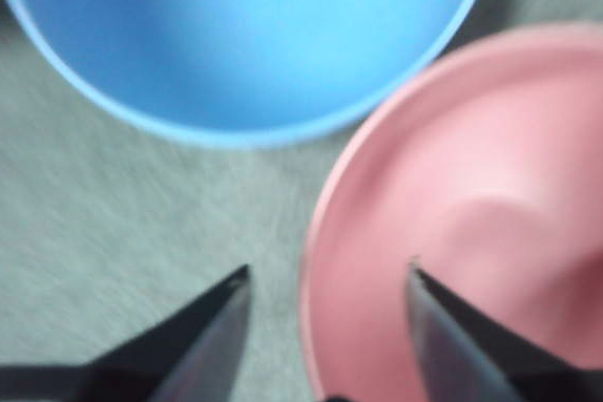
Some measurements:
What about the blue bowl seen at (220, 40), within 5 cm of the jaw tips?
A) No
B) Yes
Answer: A)
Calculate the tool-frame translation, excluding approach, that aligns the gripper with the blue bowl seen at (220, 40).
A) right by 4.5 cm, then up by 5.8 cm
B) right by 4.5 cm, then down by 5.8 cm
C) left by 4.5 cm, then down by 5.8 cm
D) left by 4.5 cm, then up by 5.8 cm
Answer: D)
